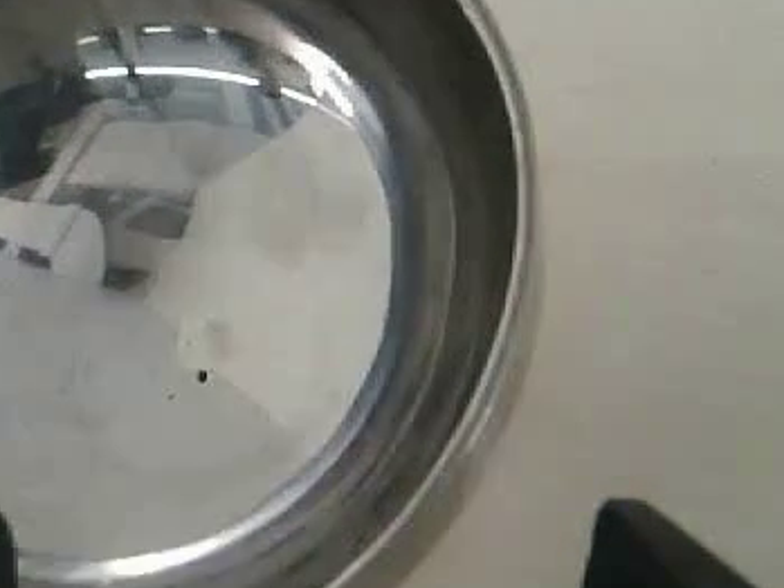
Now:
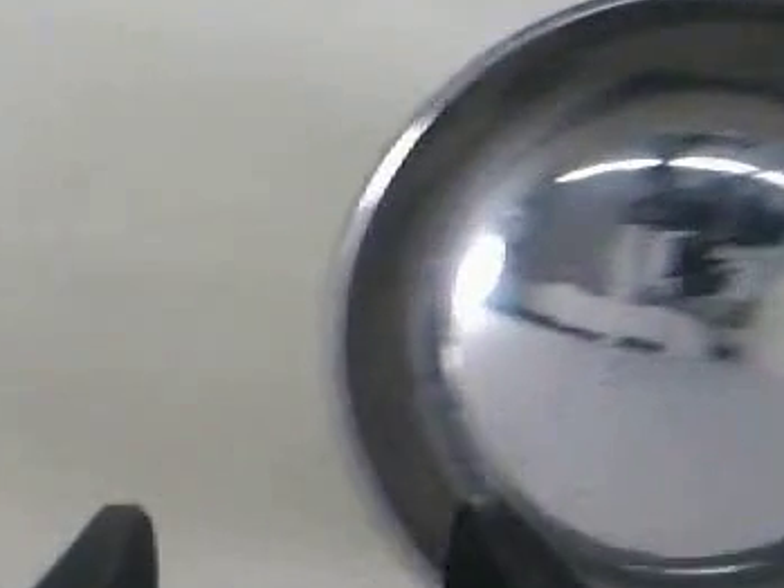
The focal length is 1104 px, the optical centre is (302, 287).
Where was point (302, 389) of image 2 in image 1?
out of view
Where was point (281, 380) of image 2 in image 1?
out of view
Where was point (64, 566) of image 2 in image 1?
on the gripper
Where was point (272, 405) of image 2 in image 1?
out of view
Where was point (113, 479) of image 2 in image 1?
out of view
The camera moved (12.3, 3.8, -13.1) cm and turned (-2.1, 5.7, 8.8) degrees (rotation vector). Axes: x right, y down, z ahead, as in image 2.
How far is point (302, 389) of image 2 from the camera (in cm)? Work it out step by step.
In image 1: out of view, so can't triangulate
Estimated depth ≈ 28.8 cm
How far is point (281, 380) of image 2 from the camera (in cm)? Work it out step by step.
In image 1: out of view, so can't triangulate
Estimated depth ≈ 29.0 cm
